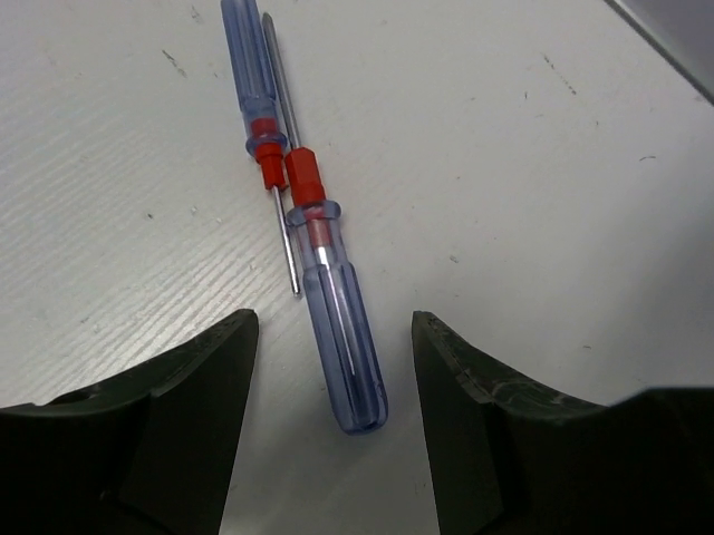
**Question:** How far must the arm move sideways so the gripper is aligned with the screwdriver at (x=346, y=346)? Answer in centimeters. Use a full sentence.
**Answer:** Centering the tool tip on the screwdriver at (x=346, y=346) calls for a sideways translation of 0.5 cm to the right.

